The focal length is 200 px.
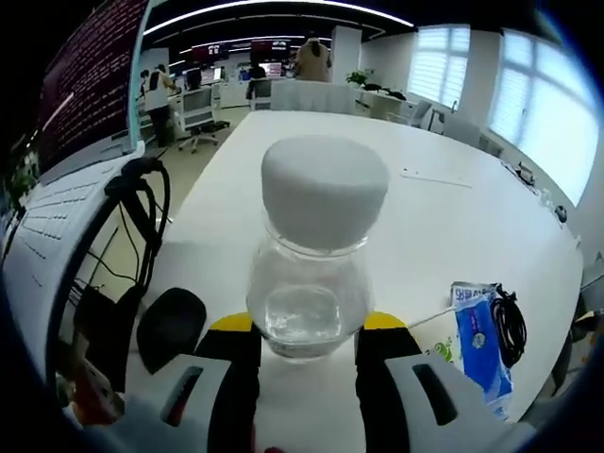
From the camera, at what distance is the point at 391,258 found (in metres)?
0.245

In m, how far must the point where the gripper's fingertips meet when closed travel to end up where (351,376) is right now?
0.098

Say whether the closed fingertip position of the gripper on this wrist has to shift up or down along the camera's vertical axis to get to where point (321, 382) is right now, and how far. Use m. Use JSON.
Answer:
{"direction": "down", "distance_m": 0.089}

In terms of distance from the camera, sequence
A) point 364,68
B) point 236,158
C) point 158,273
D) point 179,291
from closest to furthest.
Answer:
point 179,291
point 158,273
point 236,158
point 364,68

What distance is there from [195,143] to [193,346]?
9.193 feet

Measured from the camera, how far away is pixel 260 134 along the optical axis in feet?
1.819

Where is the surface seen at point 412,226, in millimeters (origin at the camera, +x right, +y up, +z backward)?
(171, -2, -293)

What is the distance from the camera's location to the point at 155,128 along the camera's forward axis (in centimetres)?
200.3

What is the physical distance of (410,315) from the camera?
18.4 cm

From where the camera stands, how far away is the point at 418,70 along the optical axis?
2.715 m

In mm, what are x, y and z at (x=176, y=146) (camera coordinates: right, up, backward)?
(-1985, 1178, -2350)

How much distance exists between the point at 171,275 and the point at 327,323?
217mm

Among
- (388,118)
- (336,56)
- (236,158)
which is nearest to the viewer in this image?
(236,158)

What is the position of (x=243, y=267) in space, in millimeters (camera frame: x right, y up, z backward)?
(-74, -49, -220)

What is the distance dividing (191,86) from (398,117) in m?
2.678

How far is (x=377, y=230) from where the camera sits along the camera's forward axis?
0.280m

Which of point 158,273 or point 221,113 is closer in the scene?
point 158,273

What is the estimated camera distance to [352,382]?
5.31 inches

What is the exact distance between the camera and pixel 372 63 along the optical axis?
410.6cm

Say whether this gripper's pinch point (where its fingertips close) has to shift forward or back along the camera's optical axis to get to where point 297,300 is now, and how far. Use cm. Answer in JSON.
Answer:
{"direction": "back", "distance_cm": 5.3}

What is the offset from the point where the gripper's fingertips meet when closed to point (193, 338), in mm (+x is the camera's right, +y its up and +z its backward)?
(-104, -56, -18)

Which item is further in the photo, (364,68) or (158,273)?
(364,68)

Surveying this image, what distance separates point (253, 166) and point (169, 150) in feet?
9.367

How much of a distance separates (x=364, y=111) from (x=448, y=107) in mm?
1611

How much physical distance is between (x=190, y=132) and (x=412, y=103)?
3585mm

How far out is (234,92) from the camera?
12.200ft
